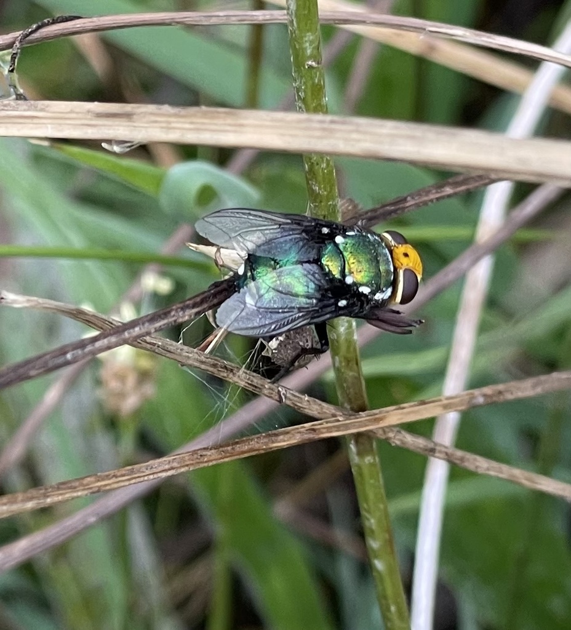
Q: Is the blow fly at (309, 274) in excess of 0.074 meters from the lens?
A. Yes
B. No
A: B.
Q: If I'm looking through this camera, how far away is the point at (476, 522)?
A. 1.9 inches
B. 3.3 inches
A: B.
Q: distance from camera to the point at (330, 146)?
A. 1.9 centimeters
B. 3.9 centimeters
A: B.
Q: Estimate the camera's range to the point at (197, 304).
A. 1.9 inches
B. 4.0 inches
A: A.
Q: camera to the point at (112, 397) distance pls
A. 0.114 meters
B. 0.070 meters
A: B.
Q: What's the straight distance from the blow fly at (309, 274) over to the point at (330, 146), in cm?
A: 1.7 centimeters.
